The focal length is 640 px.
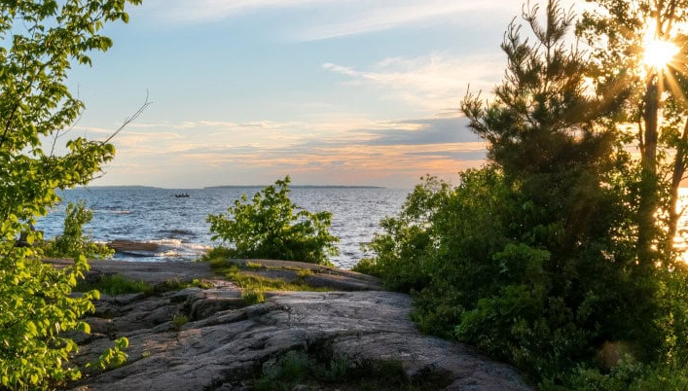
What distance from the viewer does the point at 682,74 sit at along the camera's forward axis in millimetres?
20368

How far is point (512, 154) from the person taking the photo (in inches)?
554

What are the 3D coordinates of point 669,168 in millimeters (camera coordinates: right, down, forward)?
(10452, -916, 21449)

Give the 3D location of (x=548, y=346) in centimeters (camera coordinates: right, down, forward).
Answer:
(333, 246, 1107)

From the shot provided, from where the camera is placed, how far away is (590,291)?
1142cm

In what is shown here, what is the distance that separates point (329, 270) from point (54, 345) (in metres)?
10.2

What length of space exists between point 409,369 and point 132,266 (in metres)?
11.7

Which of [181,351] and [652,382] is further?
[181,351]

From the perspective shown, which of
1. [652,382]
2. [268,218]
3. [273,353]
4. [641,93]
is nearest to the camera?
[652,382]

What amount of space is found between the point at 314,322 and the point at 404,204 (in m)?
13.1

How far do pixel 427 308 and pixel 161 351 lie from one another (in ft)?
17.6

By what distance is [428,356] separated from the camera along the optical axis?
11.2 meters

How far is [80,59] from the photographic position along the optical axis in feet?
32.6

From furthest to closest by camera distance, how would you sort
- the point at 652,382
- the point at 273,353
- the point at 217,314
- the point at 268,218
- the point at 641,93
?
1. the point at 268,218
2. the point at 641,93
3. the point at 217,314
4. the point at 273,353
5. the point at 652,382

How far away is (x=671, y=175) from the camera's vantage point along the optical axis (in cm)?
2219

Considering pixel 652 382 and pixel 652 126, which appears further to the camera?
pixel 652 126

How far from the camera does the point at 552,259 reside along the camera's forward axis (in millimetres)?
12417

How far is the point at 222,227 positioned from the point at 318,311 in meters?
14.3

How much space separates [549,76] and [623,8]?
881 cm

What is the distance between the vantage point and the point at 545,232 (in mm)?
12251

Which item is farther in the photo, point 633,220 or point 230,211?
point 230,211

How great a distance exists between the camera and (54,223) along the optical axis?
257ft

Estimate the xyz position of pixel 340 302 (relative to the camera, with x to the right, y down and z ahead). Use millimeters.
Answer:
(-117, 2410, 14874)
